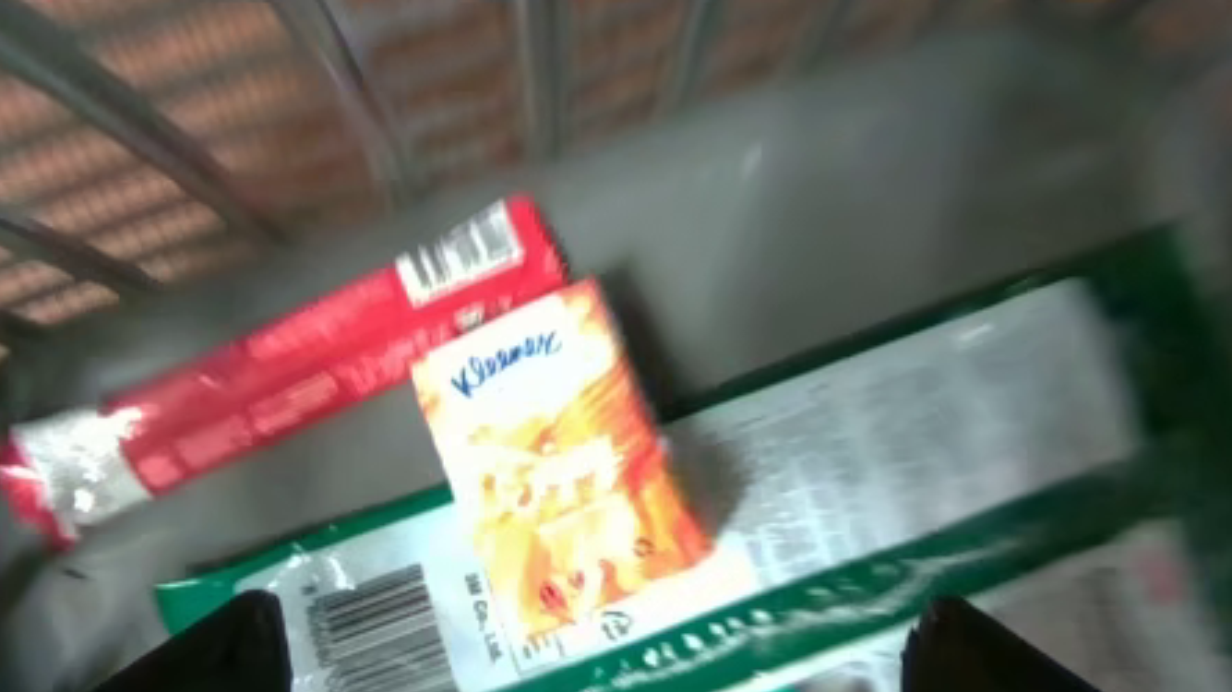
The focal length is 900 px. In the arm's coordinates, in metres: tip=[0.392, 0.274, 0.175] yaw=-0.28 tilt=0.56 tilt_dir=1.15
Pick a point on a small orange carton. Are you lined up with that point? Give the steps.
Small orange carton: pixel (549, 460)
Where the gripper would land: (544, 522)
Error right in the picture ≈ 0.001 m
Error up in the picture ≈ 0.014 m
Picture right, in the arm's axes = (cos(yaw), sin(yaw)) = (cos(-0.28), sin(-0.28)) = (0.961, -0.276)
Picture up, in the arm's axes = (-sin(yaw), cos(yaw)) = (0.276, 0.961)
Move = error right × picture right + error up × picture up = 0.001 × (0.961, -0.276) + 0.014 × (0.276, 0.961) = (0.005, 0.013) m
New position = tip + move = (0.392, 0.274) + (0.005, 0.013) = (0.397, 0.287) m
Distance to move = √(0.005² + 0.013²) = 0.014 m
Lined up (within 0.02 m)? 0.014 < 0.02, so yes
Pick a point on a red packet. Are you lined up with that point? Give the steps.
Red packet: pixel (253, 366)
Where the gripper would land: (544, 522)
Error right in the picture ≈ -0.075 m
Error up in the picture ≈ 0.036 m
Picture right, in the arm's axes = (cos(yaw), sin(yaw)) = (cos(-0.28), sin(-0.28)) = (0.961, -0.276)
Picture up, in the arm's axes = (-sin(yaw), cos(yaw)) = (0.276, 0.961)
Move = error right × picture right + error up × picture up = -0.075 × (0.961, -0.276) + 0.036 × (0.276, 0.961) = (-0.062, 0.055) m
New position = tip + move = (0.392, 0.274) + (-0.062, 0.055) = (0.330, 0.329) m
Distance to move = √((-0.062)² + 0.055²) = 0.083 m
Lined up (within 0.02 m)? 0.083 ≥ 0.02, so no
